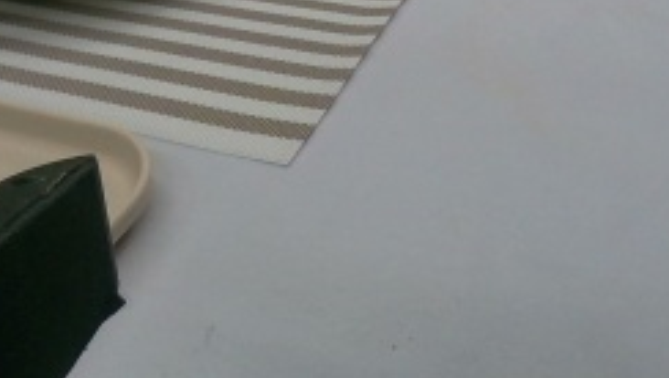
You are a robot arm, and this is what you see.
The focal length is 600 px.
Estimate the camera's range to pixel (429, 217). 0.196 m
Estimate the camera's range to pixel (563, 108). 0.242 m
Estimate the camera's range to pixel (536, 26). 0.298 m
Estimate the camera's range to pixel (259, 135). 0.235 m
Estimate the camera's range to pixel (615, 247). 0.182 m
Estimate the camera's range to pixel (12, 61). 0.285 m
